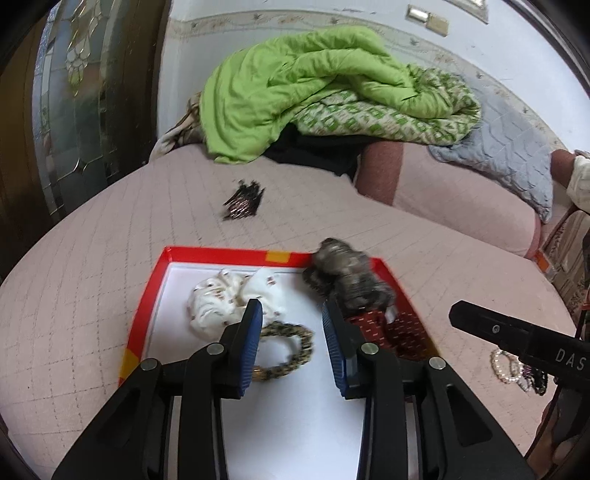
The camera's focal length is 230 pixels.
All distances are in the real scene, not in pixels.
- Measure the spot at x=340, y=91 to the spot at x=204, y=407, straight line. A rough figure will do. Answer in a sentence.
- A string stretched from the spot at x=340, y=91 to the spot at x=204, y=407 would measure 693 millimeters.
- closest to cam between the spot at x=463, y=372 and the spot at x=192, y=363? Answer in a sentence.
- Of the spot at x=463, y=372 and the spot at x=192, y=363, nearest the camera position is the spot at x=192, y=363.
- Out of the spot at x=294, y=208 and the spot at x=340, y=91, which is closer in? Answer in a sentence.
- Between the spot at x=294, y=208 and the spot at x=340, y=91, the one closer to the camera is the spot at x=294, y=208.
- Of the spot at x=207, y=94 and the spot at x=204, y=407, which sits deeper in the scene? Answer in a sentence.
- Of the spot at x=207, y=94 and the spot at x=204, y=407, the one with the larger depth is the spot at x=207, y=94.
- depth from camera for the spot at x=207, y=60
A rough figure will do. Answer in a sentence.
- The camera is separated from the spot at x=207, y=60 by 653 millimeters.
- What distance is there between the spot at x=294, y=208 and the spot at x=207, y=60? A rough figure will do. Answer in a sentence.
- The distance separating the spot at x=294, y=208 and the spot at x=207, y=60 is roughly 828 millimeters.
